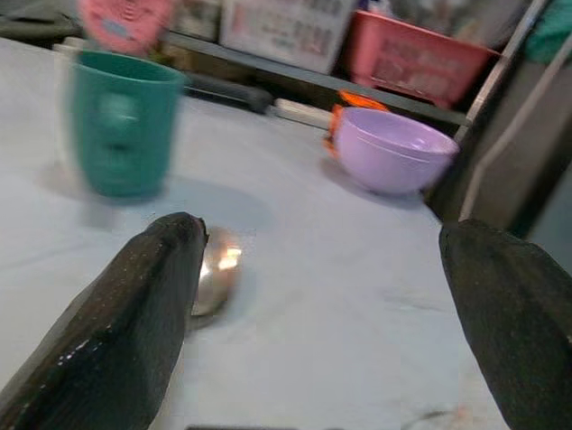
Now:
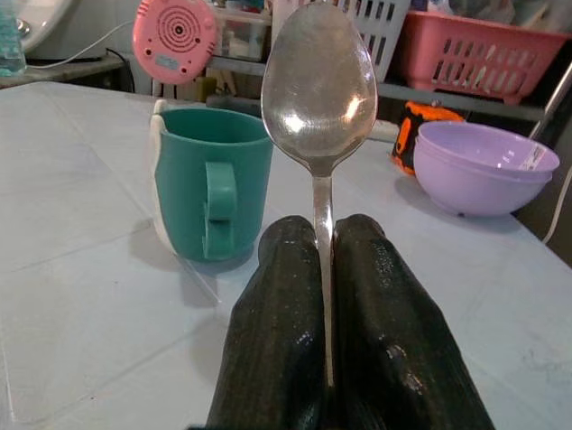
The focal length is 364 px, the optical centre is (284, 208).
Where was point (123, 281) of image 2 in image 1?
[28, 202]
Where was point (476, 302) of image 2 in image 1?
[361, 253]
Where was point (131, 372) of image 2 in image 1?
[18, 268]
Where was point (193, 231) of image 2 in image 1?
[100, 161]
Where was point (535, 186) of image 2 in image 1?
[433, 166]
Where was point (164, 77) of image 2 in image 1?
[111, 42]
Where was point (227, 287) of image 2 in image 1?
[127, 216]
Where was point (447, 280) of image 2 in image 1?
[340, 235]
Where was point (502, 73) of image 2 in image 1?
[432, 77]
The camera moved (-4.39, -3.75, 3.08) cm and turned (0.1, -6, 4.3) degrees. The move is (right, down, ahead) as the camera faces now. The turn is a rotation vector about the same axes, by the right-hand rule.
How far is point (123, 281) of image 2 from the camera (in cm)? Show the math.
Same point in image 1: (28, 202)
Lens distortion: small
With the camera's turn undone = (28, 202) rotated by (-0.1, 6, -4.3) degrees = (81, 220)
Disparity in y = 220 - 281 = -61 px
Pixels from centre = 220 - 208 = 12 px
Depth = (focal length * move down - pixels from centre * move ahead) / disparity = (364 * (-3.75) - 12 * 3.08) / (-61) = (-1365 - 36.96) / (-61) = -1401.96 / (-61) = 23.0 cm
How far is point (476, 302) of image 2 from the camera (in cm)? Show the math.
Same point in image 1: (361, 253)
Lens distortion: small
With the camera's turn undone = (361, 253) rotated by (-0.1, 6, -4.3) degrees = (405, 247)
Disparity in x = 405 - 476 = -71 px
Pixels from centre = 405 - 284 = 121 px
Depth = (focal length * move right - pixels from centre * move ahead) / disparity = (364 * (-4.39) - 121 * 3.08) / (-71) = (-1597.96 - 372.68) / (-71) = -1970.64 / (-71) = 27.8 cm
